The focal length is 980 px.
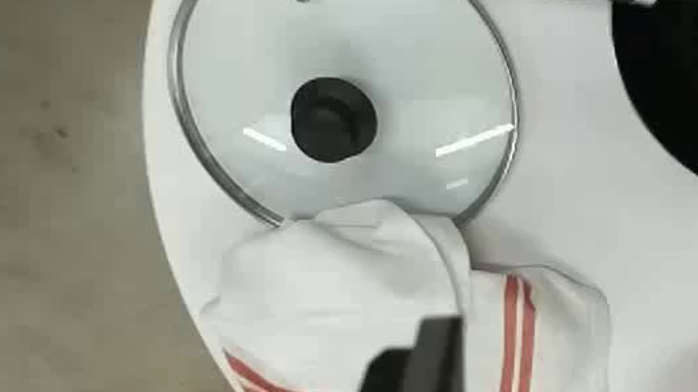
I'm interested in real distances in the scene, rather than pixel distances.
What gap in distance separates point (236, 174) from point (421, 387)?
651 mm

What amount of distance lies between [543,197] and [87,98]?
1210 mm

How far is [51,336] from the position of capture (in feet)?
6.90

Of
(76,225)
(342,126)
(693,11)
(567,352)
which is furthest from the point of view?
(76,225)

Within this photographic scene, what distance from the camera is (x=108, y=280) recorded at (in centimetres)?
197.6

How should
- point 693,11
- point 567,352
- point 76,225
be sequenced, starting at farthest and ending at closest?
point 76,225 > point 567,352 > point 693,11

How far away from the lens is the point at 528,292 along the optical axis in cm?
71.0

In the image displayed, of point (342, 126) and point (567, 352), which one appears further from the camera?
point (567, 352)

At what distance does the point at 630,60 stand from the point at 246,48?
0.28 meters

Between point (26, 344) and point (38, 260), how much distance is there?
0.24m

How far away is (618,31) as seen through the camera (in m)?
0.54

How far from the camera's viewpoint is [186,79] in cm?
74.3

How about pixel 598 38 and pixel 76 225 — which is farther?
pixel 76 225

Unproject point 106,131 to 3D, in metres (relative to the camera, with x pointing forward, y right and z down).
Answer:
(1.791, -0.401, -0.107)

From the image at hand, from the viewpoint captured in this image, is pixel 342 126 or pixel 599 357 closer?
pixel 342 126

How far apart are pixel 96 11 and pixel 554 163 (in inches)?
44.96

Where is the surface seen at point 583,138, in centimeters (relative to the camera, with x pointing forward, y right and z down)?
(67.3, 16.3, -4.1)

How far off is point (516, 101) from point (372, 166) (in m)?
0.12

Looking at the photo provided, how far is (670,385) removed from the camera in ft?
2.49

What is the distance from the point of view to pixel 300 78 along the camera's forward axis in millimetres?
715

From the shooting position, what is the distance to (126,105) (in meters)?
1.75

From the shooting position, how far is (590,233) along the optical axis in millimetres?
710

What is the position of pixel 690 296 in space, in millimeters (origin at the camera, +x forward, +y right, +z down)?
(710, 257, 76)
